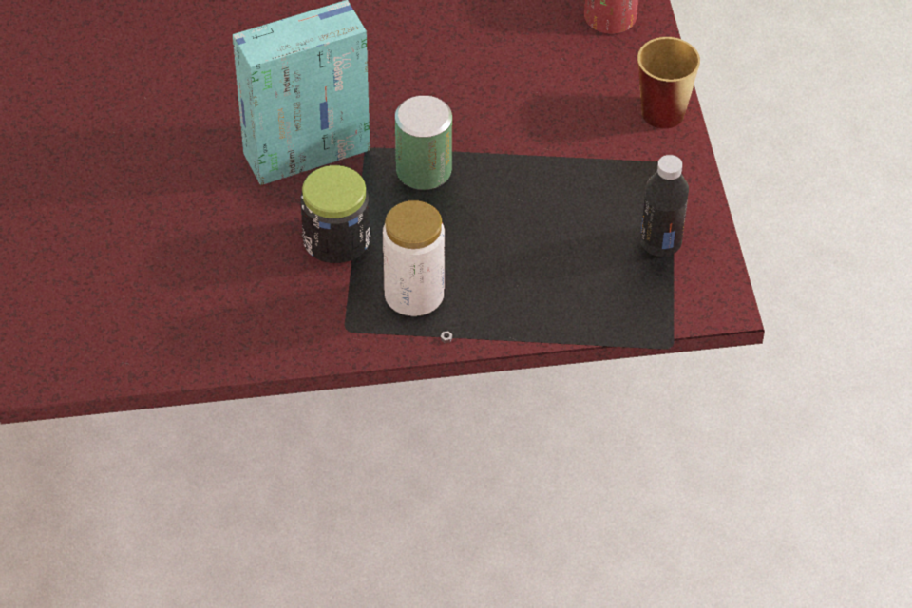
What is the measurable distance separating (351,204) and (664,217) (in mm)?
398

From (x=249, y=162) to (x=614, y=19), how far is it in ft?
1.83

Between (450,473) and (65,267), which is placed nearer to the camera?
(65,267)

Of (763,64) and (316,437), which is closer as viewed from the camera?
(316,437)

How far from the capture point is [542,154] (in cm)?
308.7

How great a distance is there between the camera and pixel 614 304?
9.591 feet

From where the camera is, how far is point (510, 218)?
9.887 feet

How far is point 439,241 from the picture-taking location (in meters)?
2.82

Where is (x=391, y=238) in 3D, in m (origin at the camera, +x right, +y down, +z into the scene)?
(-0.079, -0.080, 2.809)

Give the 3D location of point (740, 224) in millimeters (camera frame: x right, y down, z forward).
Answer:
(508, -142, 4093)

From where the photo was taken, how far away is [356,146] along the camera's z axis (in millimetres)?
3071

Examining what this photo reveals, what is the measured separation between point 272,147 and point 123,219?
218 millimetres

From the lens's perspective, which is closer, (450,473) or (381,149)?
(381,149)

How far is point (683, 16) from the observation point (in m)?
4.43

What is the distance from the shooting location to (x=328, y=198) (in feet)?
9.50

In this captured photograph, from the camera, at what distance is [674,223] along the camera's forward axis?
9.606ft

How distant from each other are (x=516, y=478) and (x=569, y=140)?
2.677 ft
